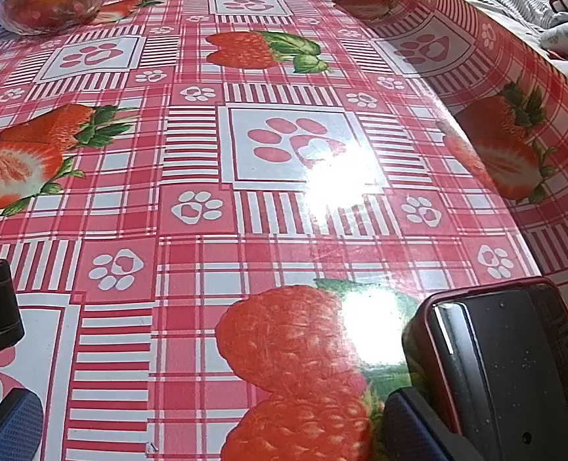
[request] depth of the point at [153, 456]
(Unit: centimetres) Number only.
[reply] 8.1
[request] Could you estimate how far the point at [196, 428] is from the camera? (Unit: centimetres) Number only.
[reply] 8.8
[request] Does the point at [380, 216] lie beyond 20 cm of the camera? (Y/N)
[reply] N
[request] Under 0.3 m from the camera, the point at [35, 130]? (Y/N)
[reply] Y
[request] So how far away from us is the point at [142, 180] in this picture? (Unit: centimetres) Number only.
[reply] 14.4
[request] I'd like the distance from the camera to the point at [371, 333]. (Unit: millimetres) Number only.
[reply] 112
